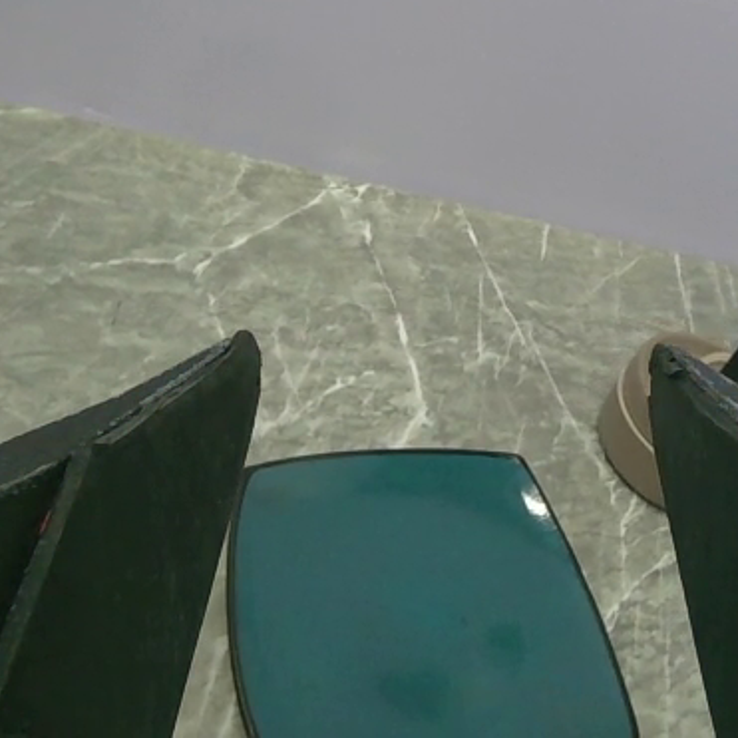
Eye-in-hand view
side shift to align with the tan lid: 4 inches to the right.
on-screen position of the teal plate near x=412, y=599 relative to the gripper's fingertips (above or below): Below.
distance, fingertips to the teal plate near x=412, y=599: 11 inches.
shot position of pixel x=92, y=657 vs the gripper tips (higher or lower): Lower.
